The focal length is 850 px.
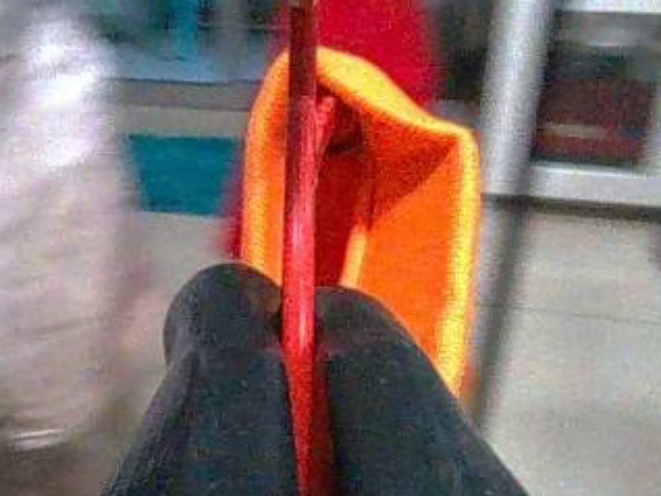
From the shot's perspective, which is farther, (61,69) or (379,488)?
(61,69)

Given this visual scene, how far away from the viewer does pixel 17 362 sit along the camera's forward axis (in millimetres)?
647

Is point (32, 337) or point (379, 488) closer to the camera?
point (379, 488)

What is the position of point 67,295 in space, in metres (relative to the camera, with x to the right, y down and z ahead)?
(-0.217, 0.040, 0.681)

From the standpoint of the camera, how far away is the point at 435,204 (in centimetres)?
14.0

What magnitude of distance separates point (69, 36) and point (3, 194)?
0.143 metres

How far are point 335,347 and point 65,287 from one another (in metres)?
0.637

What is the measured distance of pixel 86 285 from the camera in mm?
696

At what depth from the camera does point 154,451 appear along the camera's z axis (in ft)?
0.215

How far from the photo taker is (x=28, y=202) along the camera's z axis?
2.109 ft

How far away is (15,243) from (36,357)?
3.75 inches

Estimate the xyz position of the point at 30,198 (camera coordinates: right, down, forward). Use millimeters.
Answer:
(-236, -39, 644)

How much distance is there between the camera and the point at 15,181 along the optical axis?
2.076 feet

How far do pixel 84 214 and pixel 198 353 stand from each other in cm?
64.1

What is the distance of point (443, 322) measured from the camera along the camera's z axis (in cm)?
12.2

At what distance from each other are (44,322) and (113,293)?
77 mm

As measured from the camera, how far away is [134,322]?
0.771m

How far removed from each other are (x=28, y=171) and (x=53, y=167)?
0.073 ft

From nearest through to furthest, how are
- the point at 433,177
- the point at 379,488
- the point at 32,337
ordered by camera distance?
the point at 379,488 → the point at 433,177 → the point at 32,337

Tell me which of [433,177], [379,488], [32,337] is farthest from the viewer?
[32,337]

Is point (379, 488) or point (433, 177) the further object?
point (433, 177)

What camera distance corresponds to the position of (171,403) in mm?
70

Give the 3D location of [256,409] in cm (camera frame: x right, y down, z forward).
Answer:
(-0.6, 1.3, 6.9)
